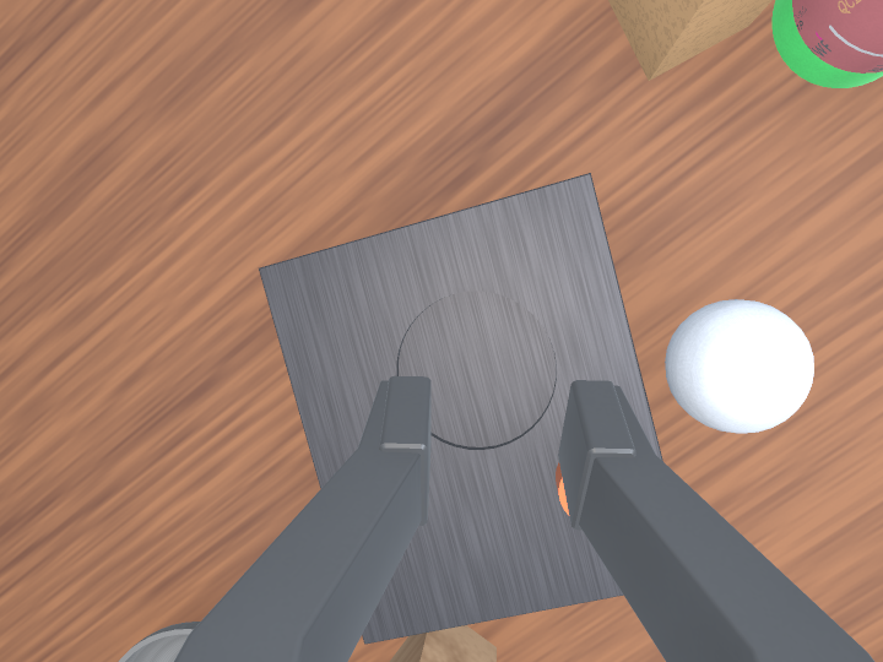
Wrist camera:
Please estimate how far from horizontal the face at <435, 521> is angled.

About 0°.

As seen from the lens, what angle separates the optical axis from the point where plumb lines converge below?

About 8°.

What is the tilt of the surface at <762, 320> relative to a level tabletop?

About 48°.

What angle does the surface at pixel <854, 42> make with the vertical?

About 0°.

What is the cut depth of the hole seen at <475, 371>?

About 3 mm.

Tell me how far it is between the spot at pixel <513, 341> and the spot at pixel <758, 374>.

About 72 mm.

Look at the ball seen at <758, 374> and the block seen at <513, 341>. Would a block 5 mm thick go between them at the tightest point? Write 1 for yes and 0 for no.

1

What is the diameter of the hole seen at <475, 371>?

About 52 mm.

